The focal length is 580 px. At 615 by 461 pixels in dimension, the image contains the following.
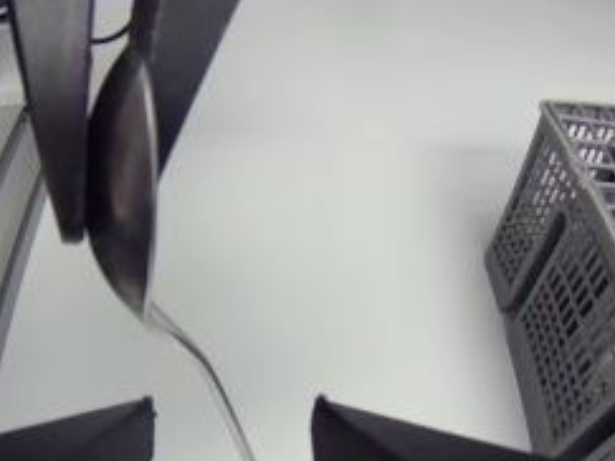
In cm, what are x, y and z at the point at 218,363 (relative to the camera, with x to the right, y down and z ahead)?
(-4.6, 7.0, 29.4)

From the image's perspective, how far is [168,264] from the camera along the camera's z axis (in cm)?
33.6

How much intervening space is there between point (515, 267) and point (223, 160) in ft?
0.70

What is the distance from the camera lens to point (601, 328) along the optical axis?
222 mm

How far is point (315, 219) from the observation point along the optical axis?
374 mm

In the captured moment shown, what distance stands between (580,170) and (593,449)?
0.403 feet

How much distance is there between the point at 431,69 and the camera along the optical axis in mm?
532

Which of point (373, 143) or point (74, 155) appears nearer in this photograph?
point (74, 155)

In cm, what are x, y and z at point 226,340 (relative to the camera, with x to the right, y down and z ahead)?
(-4.3, 5.9, 30.4)

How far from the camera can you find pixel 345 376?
0.972 feet

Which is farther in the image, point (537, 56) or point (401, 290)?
point (537, 56)

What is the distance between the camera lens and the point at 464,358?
31.0 cm

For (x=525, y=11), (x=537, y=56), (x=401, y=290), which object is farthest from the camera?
(x=525, y=11)

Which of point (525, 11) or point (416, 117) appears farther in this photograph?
point (525, 11)

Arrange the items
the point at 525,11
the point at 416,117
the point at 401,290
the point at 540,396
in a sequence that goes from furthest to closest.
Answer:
the point at 525,11 → the point at 416,117 → the point at 401,290 → the point at 540,396

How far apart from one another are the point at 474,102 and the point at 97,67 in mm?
344

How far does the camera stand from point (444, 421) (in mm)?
282

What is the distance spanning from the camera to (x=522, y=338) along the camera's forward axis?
29.5cm

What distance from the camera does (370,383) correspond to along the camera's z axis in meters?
0.29

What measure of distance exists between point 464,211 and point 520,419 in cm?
15.7

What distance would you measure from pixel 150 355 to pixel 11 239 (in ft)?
0.36

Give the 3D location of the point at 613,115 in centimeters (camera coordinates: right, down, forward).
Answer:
(17.1, -6.5, 28.3)

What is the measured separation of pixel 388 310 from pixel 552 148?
0.13 metres
